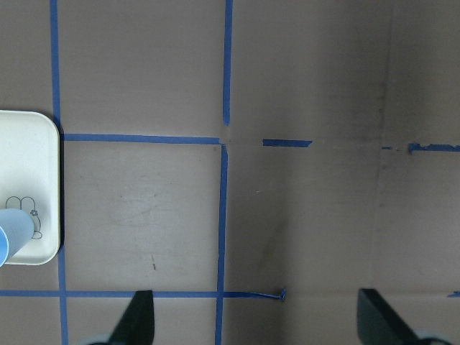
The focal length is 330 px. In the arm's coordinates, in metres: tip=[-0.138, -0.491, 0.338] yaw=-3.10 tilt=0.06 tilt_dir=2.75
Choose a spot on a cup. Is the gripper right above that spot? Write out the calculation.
Cup: at (16, 223)
Going straight down, the gripper lands at: (228, 183)
Offset right in the image ≈ -0.284 m
Offset up in the image ≈ -0.041 m
Image right, in the arm's axes = (cos(yaw), sin(yaw)) = (cos(-3.10), sin(-3.10)) = (-0.999, -0.042)
Image up, in the arm's axes = (-sin(yaw), cos(yaw)) = (0.042, -0.999)
Move = offset right × image right + offset up × image up = -0.284 × (-0.999, -0.042) + (-0.041) × (0.042, -0.999) = (0.282, 0.053) m
New position = tip + move = (-0.138, -0.491) + (0.282, 0.053) = (0.144, -0.438) m
Distance to move = √(0.282² + 0.053²) = 0.287 m
Lined up (within 0.02 m)? 0.287 ≥ 0.02, so no
